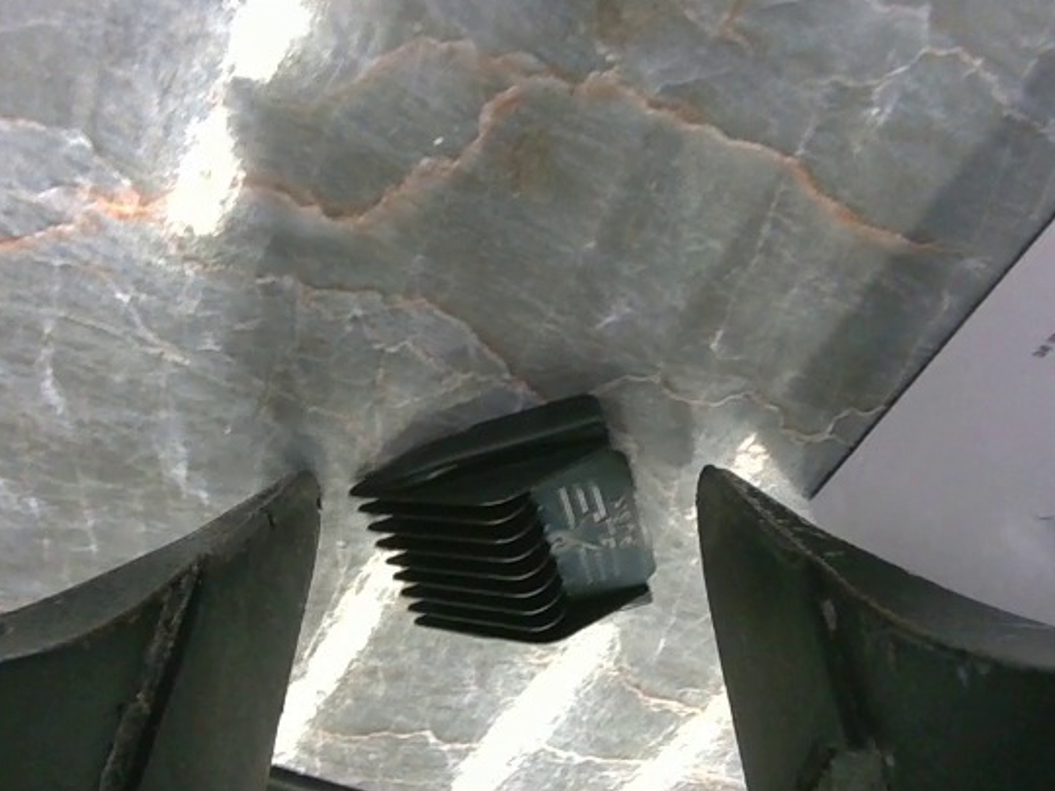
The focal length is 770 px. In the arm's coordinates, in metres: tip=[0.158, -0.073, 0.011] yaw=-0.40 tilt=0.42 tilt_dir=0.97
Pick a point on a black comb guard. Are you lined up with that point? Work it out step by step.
Black comb guard: at (506, 524)
Where the gripper would land: (506, 491)
Offset right in the image ≈ 0.000 m
Offset up in the image ≈ 0.001 m
Image right, in the arm's axes = (cos(yaw), sin(yaw)) = (cos(-0.40), sin(-0.40)) = (0.921, -0.389)
Image up, in the arm's axes = (-sin(yaw), cos(yaw)) = (0.389, 0.921)
Move = offset right × image right + offset up × image up = 0.000 × (0.921, -0.389) + 0.001 × (0.389, 0.921) = (0.000, 0.001) m
Goal = tip + move = (0.158, -0.073) + (0.000, 0.001) = (0.158, -0.072) m
Length of the move = √(0.000² + 0.001²) = 0.001 m
Lined up (within 0.02 m)? 0.001 < 0.02, so yes
